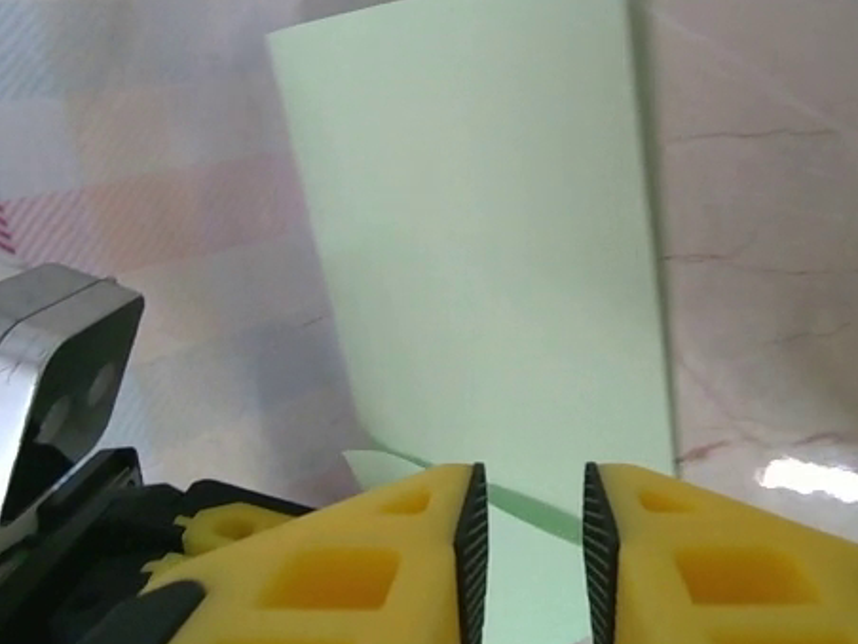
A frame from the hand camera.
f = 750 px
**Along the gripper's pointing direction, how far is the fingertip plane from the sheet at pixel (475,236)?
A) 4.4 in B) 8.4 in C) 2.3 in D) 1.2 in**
C

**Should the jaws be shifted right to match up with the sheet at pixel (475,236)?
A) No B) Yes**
A

